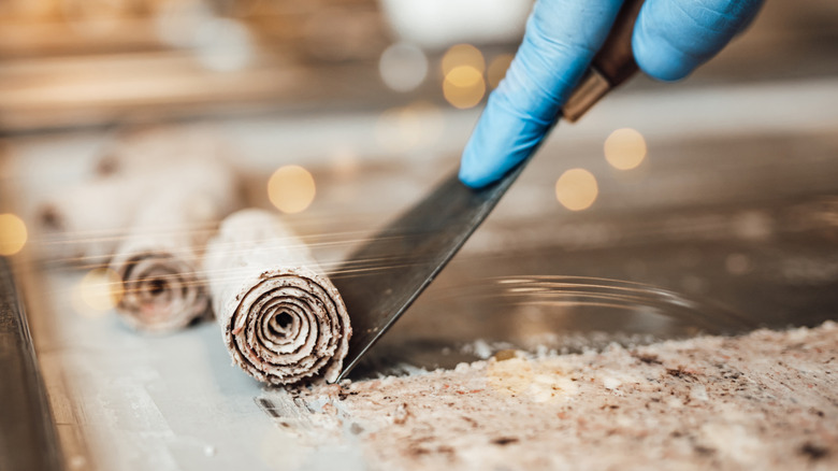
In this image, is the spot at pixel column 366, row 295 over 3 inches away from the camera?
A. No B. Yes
B.
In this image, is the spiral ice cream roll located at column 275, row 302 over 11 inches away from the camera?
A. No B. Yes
A.
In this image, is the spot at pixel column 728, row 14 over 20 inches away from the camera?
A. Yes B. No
B.
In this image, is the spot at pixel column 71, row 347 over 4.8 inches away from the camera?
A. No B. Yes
B.
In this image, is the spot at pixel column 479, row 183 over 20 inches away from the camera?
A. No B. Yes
A.
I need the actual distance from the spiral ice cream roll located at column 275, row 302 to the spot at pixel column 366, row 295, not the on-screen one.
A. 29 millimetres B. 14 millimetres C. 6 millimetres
A.
